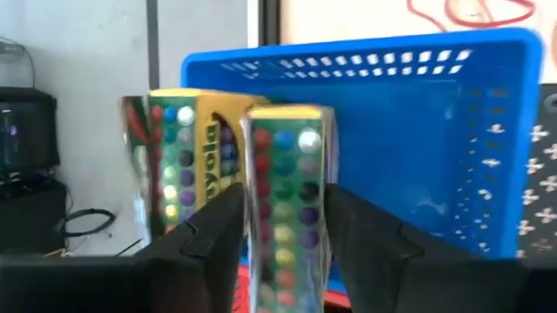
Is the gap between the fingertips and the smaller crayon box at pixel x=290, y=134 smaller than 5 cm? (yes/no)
yes
